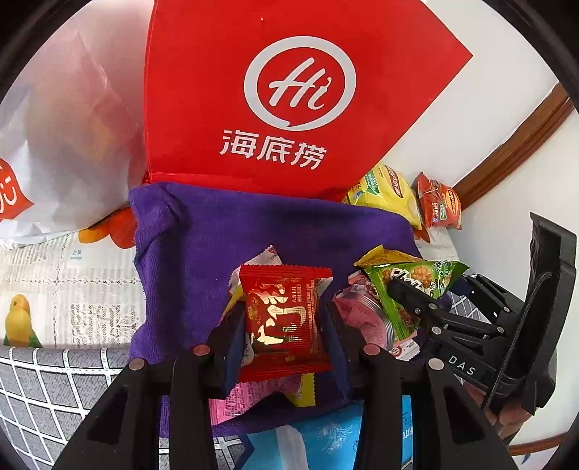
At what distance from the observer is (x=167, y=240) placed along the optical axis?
0.173 meters

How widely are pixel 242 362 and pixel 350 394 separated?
0.054 m

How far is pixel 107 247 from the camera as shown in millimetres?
171

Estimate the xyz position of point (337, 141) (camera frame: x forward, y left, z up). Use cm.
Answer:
(18.2, -4.8, 10.0)

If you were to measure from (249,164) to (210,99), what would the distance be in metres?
0.076

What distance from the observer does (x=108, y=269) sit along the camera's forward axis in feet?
0.535

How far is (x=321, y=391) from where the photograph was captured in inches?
6.35

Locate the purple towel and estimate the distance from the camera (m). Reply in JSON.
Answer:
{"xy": [202, 246], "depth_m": 0.206}

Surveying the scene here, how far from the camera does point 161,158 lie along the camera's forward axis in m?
0.161

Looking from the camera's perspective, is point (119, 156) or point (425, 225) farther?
point (425, 225)

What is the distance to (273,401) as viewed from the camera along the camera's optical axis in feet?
0.462

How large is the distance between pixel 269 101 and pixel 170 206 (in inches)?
4.90

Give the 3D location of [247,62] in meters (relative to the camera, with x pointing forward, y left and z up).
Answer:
(0.105, 0.025, 0.124)

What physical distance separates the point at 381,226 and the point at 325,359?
23.7cm

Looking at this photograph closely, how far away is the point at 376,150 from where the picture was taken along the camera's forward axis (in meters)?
0.195

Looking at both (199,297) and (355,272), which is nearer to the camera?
(199,297)

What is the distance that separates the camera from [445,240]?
429 mm

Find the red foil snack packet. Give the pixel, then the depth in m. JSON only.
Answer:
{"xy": [284, 317], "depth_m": 0.107}

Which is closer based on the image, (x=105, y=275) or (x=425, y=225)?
(x=105, y=275)
